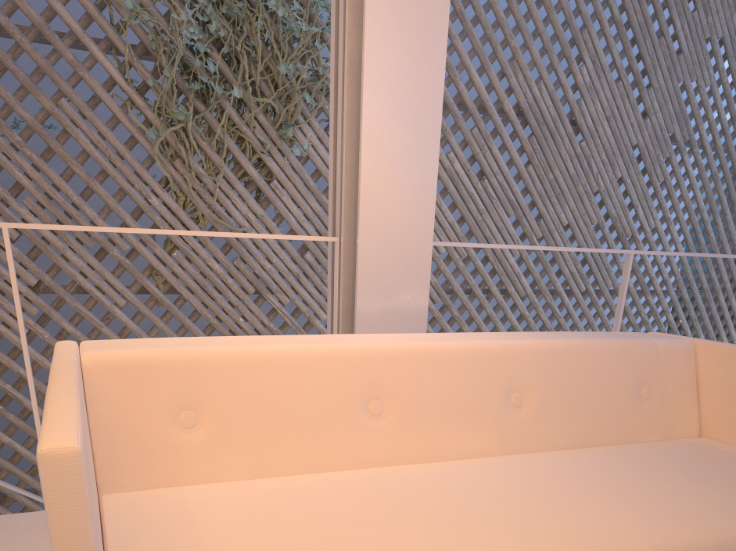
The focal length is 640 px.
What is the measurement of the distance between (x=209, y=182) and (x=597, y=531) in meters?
2.33

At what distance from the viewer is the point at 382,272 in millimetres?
1271

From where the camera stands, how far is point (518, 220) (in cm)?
348

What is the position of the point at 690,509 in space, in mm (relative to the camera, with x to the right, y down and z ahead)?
(357, 244, 674)

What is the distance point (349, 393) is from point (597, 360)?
0.41m

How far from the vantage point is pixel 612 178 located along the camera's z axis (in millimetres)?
3734

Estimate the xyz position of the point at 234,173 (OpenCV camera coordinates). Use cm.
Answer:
(-52, -36, 282)

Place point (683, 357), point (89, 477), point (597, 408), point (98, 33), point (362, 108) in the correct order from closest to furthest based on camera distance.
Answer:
point (89, 477) → point (597, 408) → point (683, 357) → point (362, 108) → point (98, 33)

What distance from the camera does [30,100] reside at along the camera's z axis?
3766 mm

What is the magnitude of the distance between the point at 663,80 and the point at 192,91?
243 centimetres

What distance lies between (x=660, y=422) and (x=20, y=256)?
2166mm

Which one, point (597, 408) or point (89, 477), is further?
point (597, 408)

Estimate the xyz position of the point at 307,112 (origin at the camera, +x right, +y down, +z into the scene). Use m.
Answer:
(-0.23, -0.58, 2.90)

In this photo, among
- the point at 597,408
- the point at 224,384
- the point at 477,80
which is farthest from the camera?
the point at 477,80

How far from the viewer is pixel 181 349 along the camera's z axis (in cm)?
78

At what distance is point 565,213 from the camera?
361cm

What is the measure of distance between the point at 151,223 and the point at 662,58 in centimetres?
276

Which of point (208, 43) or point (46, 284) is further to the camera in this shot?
point (208, 43)

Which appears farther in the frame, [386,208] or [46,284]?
[46,284]

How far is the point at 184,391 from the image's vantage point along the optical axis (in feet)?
2.49

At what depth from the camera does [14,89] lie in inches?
147

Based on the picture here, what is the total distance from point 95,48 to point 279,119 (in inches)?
25.6

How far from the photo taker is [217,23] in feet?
8.76
